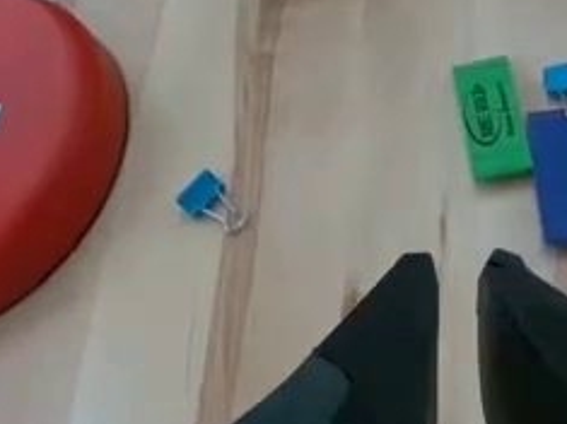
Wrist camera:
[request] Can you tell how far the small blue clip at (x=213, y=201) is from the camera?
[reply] 27.8 centimetres
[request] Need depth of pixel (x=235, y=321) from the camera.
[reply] 25.6 centimetres
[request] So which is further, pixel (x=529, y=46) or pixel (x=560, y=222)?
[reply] pixel (x=529, y=46)
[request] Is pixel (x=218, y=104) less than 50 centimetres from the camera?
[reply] yes
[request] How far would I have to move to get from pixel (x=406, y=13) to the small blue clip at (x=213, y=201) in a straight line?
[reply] 10.0 centimetres
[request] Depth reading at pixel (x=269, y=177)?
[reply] 27.6 centimetres
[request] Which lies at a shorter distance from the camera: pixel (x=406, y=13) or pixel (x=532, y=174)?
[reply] pixel (x=532, y=174)
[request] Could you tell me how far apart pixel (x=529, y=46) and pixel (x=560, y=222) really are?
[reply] 7.1 centimetres
